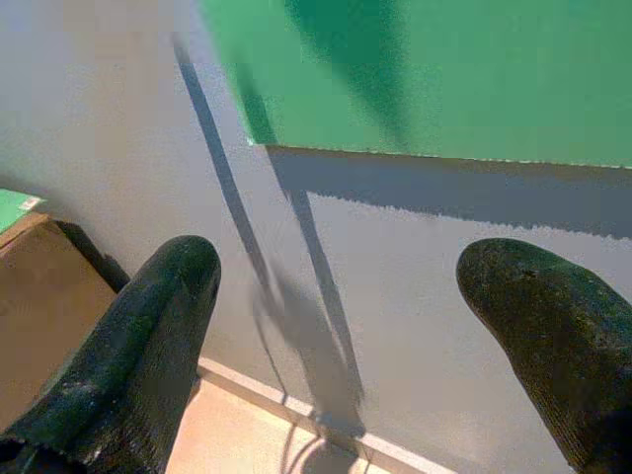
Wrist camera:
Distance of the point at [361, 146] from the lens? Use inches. 9.6 inches
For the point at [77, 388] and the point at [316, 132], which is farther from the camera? the point at [316, 132]
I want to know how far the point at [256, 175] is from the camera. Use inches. 13.0 inches
